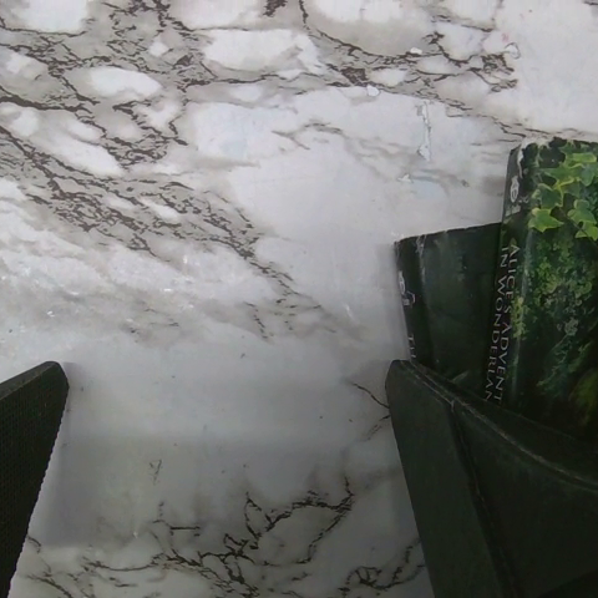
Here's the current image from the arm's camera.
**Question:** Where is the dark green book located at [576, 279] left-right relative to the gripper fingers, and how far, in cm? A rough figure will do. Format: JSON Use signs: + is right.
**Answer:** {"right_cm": 8}

